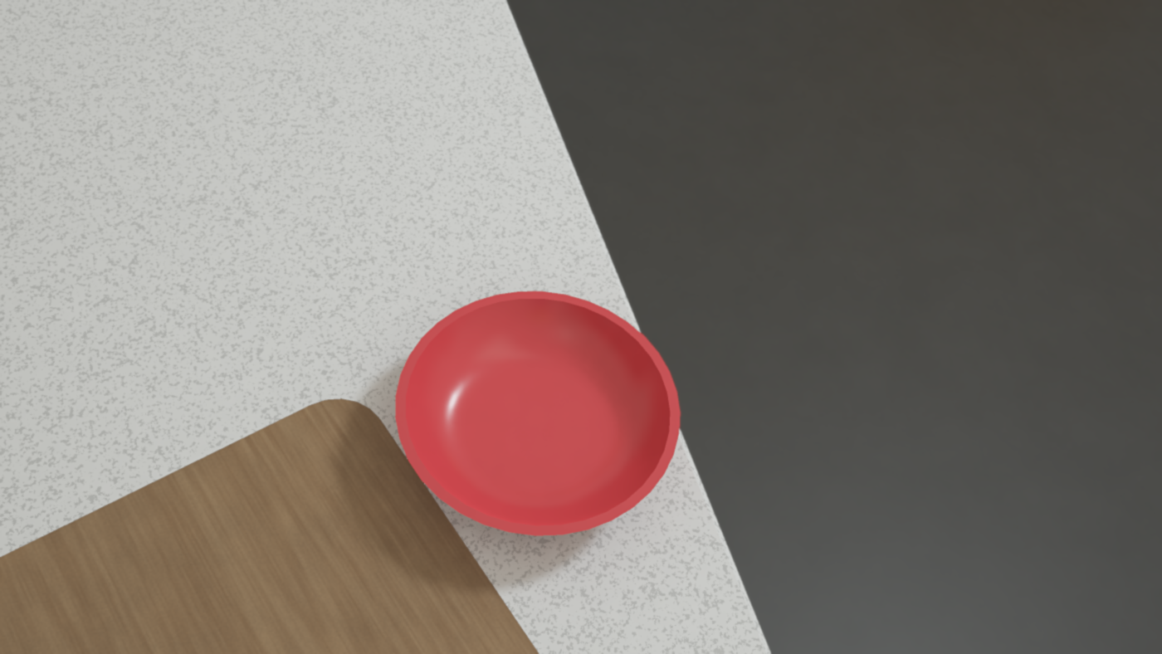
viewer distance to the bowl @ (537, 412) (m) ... 0.34
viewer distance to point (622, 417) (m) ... 0.34
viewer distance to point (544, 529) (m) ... 0.30
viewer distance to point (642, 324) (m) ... 1.19
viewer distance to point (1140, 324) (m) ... 1.27
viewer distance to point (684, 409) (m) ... 1.13
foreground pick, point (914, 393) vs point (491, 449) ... point (491, 449)
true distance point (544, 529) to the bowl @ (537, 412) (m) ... 0.05
